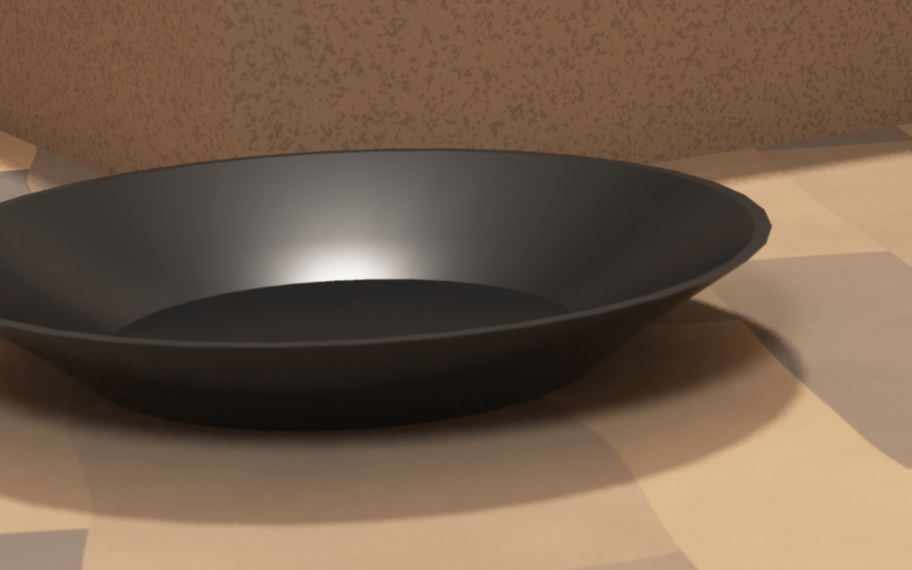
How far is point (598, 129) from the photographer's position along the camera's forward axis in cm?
71.1

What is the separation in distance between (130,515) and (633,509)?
0.080 m

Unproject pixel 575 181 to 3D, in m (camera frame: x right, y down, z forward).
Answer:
(0.025, -0.021, 0.605)

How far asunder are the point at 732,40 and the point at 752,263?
12.3 centimetres

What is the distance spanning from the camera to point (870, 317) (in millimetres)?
569

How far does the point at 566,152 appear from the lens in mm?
708

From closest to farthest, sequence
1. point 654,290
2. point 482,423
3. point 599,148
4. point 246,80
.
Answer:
point 482,423 < point 654,290 < point 246,80 < point 599,148

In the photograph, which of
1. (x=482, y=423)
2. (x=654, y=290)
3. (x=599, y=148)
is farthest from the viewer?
(x=599, y=148)

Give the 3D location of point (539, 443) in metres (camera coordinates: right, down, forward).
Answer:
(0.014, 0.027, 0.497)

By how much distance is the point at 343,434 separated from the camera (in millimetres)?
506

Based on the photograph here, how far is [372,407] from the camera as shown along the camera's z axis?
1.643ft

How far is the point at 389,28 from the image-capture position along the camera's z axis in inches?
26.70

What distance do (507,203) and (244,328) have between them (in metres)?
0.072

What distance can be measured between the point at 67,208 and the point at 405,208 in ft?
0.233

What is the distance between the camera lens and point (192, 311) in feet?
1.899

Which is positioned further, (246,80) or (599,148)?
(599,148)

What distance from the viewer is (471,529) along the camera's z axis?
1.490ft

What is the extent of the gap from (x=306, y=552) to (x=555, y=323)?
0.207 ft

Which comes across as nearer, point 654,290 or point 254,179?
point 654,290

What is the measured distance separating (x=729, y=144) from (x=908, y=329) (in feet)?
0.583

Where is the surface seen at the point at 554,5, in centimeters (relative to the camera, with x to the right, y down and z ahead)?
(2.4, -6.7, 69.8)

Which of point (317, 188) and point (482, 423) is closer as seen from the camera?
point (482, 423)

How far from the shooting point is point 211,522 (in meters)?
0.463
